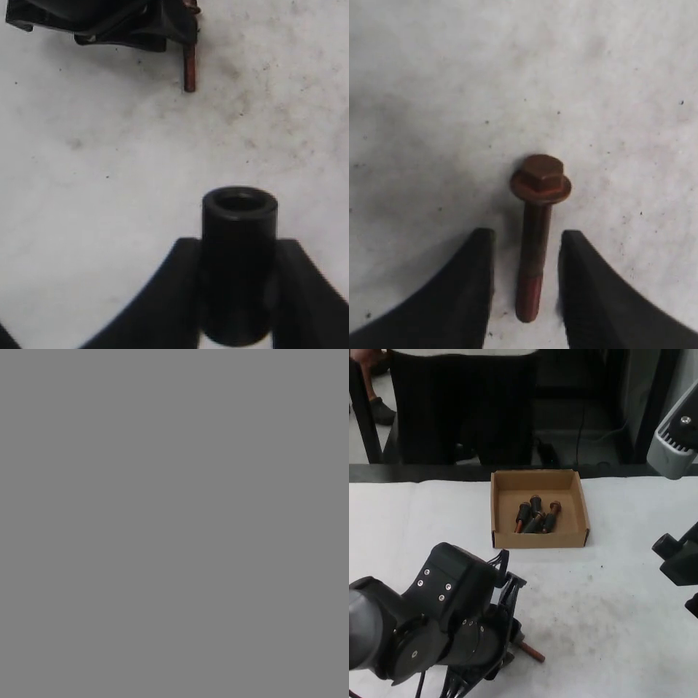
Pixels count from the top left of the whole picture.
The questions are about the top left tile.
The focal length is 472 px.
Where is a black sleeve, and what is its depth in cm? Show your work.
Pixel: (237, 221)
Edges: (237, 346), (239, 186)
Span in pixels = sqrt((239 - 237)**2 + (346 - 186)**2) = 160 px
Real span ~ 3.7 cm
Depth = focal length * real span / span in pixels = 472 * 3.7 / 160 = 10.9 cm
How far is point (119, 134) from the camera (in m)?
0.374
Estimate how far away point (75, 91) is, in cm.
37.4
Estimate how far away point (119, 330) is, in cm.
7.6
